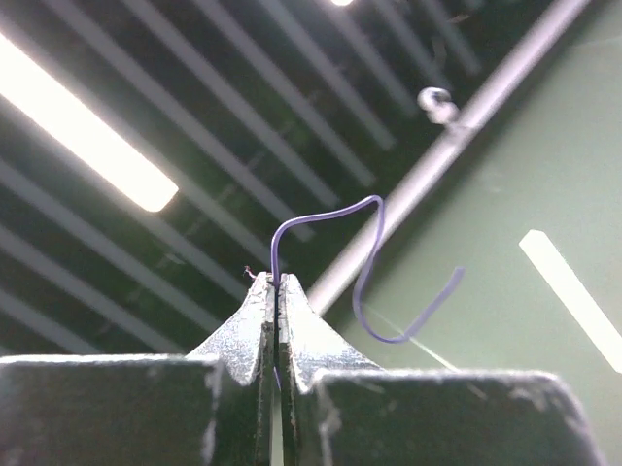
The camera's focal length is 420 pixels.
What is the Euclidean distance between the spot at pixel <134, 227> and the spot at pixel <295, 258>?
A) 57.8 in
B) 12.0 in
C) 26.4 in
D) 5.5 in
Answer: C
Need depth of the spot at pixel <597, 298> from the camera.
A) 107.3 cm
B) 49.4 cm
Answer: A
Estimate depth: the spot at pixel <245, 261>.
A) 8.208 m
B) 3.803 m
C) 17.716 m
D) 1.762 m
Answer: D
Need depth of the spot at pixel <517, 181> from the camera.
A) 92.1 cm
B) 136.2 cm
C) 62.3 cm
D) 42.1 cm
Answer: B
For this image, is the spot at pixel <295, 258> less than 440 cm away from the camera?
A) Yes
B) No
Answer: A
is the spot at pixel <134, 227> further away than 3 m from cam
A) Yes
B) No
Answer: B
